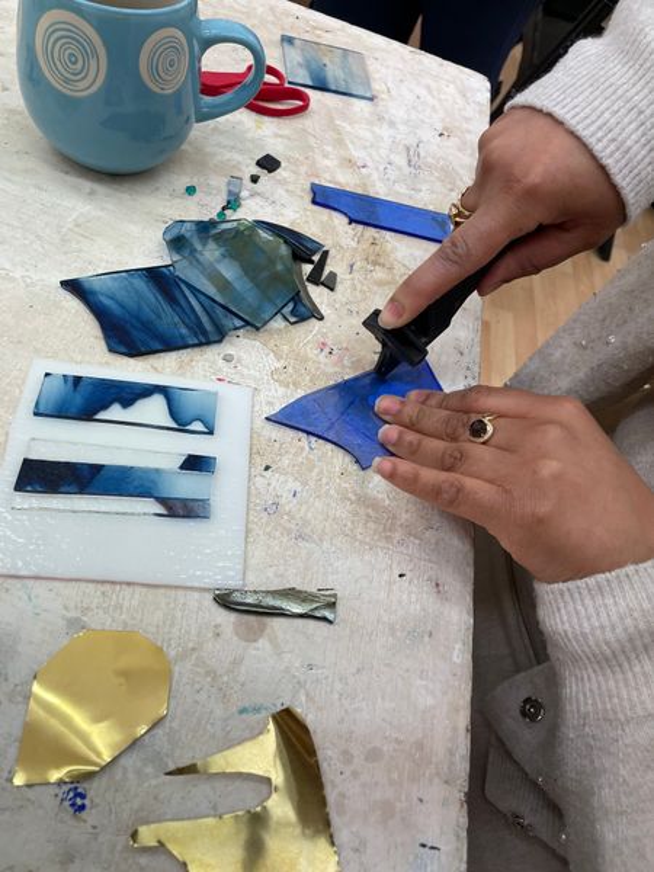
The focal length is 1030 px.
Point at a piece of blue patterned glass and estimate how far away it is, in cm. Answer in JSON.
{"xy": [119, 484], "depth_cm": 41.9}
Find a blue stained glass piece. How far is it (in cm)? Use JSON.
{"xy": [151, 310], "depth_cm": 48.1}
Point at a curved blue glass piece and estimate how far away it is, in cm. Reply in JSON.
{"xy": [353, 409], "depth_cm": 47.8}
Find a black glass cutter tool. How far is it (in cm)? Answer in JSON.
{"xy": [422, 326], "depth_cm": 48.3}
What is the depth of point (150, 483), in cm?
42.4
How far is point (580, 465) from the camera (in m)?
0.446
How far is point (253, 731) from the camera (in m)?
0.378
